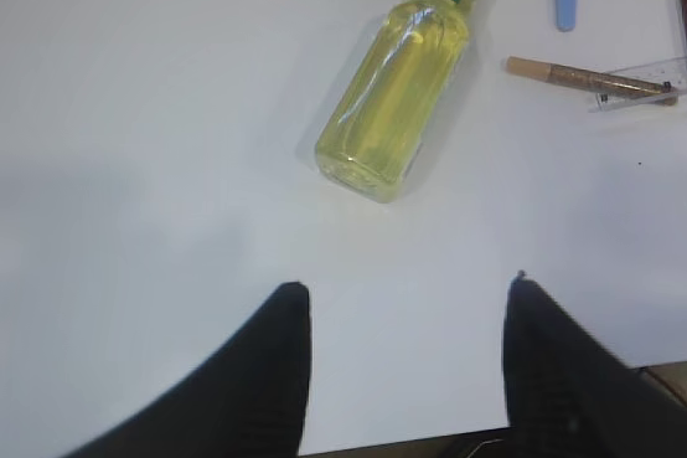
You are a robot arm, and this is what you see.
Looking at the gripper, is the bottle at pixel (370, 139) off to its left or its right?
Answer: From what I can see, left.
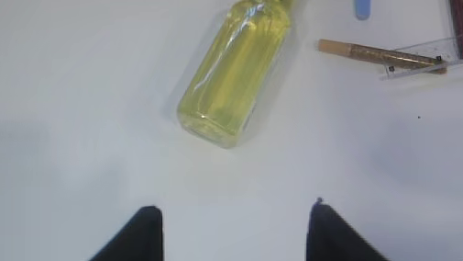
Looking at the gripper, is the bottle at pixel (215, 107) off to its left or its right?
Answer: From what I can see, left.
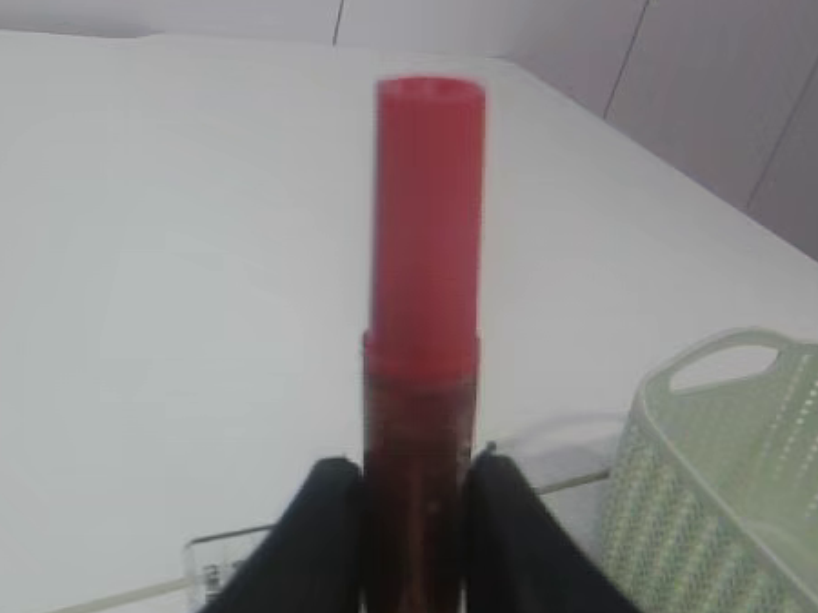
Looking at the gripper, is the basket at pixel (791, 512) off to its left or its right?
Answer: From what I can see, right.
